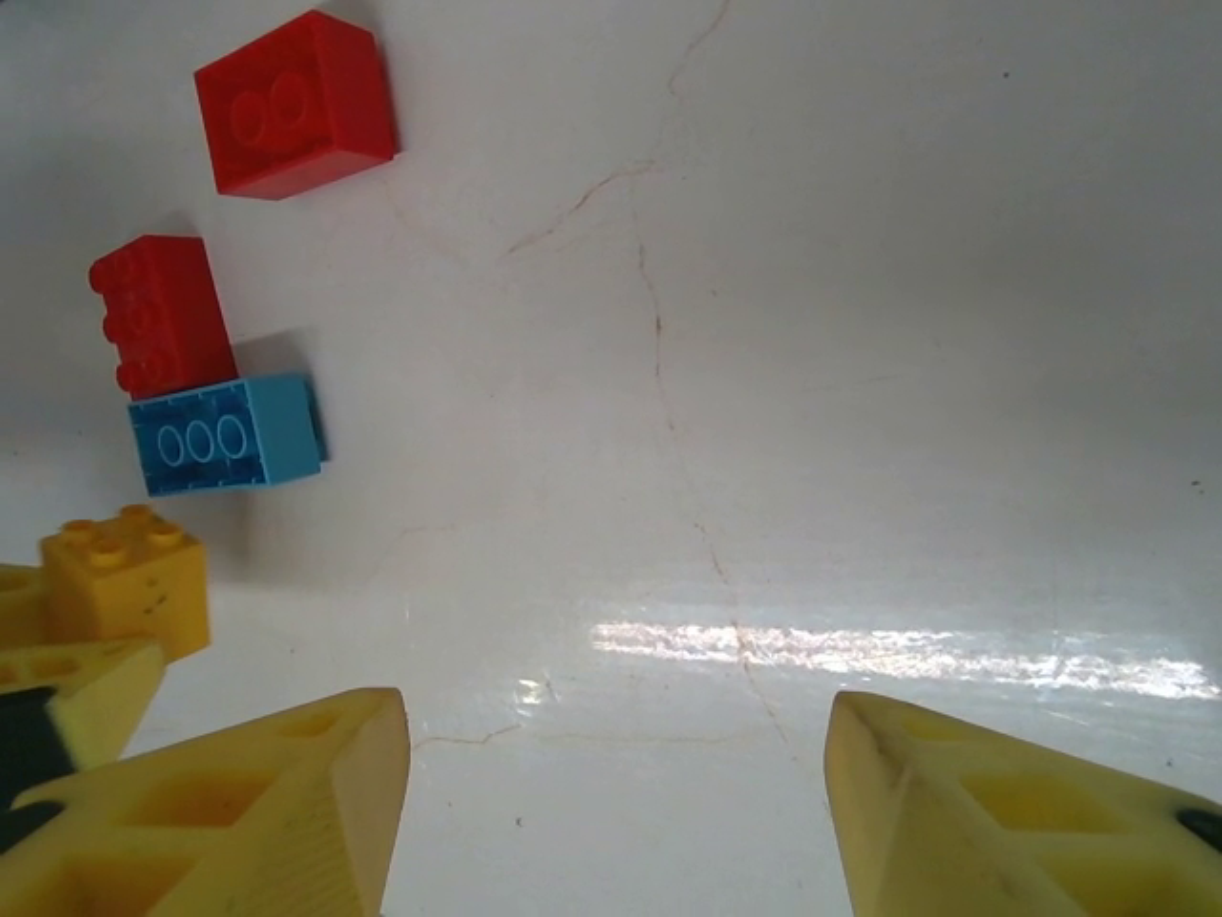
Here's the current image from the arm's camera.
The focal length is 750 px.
Tell me the width of the blue brick in the real world. (Unit: millimeters)
~30 mm

closer to camera: the red lego near (x=298, y=115) or the blue brick?
the red lego

